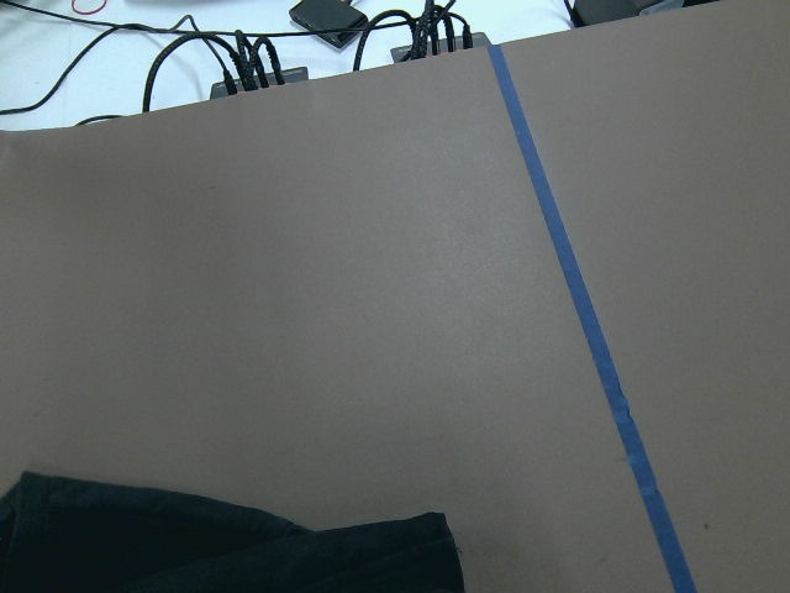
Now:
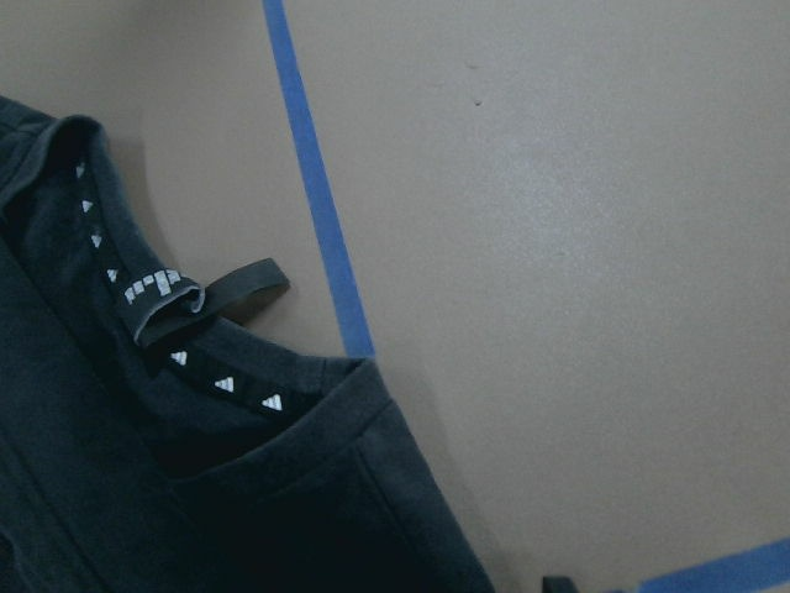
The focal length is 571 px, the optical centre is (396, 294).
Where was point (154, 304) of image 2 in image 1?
out of view
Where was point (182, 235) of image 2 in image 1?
out of view
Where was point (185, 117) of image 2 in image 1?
out of view
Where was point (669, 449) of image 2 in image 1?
out of view
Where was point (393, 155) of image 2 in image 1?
out of view
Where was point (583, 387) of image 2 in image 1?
out of view
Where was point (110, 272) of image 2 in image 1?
out of view
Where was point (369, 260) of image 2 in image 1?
out of view
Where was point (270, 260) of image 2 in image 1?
out of view
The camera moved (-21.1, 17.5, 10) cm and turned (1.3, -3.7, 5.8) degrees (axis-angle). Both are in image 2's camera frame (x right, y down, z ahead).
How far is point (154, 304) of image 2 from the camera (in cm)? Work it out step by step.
Same point in image 1: out of view, so can't triangulate
Depth by eye ≈ 20.2 cm
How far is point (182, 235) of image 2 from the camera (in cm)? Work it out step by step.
Same point in image 1: out of view, so can't triangulate
Depth by eye ≈ 23.7 cm
